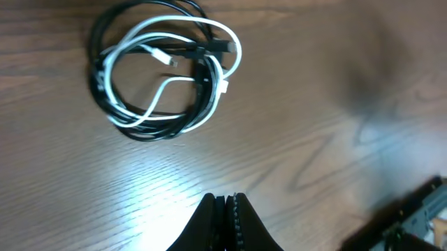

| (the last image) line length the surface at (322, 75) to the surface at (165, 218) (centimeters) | 27.9 |
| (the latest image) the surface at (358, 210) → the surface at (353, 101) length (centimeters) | 19.0 |
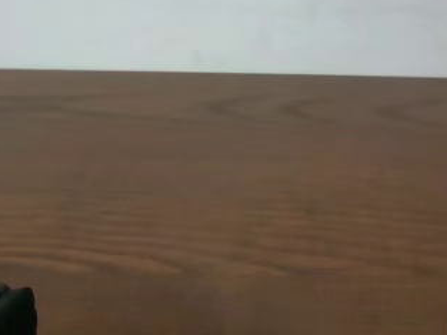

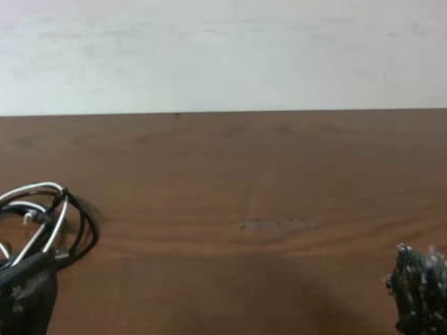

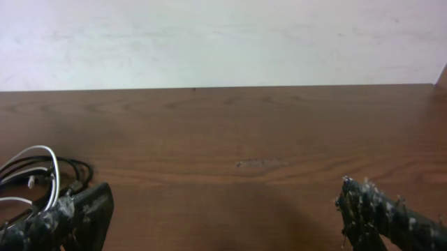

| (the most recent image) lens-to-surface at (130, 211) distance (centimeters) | 28.8 |
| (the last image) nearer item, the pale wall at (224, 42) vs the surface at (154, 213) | surface at (154, 213) |
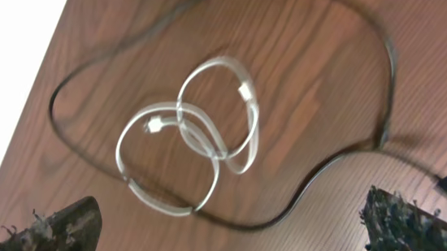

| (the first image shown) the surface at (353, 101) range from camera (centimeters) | 35.3 |
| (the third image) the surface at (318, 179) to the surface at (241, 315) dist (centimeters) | 22.0 |
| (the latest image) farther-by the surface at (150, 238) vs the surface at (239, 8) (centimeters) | 5.6 |
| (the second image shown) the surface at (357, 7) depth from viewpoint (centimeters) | 55.6 |
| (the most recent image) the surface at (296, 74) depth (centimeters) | 27.8 |
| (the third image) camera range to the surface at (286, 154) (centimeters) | 48.6 |
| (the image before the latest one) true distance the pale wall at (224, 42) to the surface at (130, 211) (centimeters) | 43.1 |
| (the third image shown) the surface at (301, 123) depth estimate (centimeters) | 57.4 |
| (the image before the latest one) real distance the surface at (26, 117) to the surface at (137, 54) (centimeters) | 28.5 |
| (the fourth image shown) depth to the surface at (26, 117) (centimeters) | 49.9 |
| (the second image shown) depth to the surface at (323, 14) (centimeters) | 56.3 |
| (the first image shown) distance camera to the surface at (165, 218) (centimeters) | 25.5 |
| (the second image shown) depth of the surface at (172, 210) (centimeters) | 38.2 |
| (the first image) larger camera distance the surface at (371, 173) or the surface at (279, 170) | surface at (371, 173) |
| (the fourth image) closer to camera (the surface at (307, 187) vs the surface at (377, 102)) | surface at (307, 187) |
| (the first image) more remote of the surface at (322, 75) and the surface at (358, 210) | surface at (358, 210) |
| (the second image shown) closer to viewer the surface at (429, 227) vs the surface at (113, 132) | surface at (429, 227) |
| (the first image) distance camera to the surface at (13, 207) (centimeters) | 19.9 |
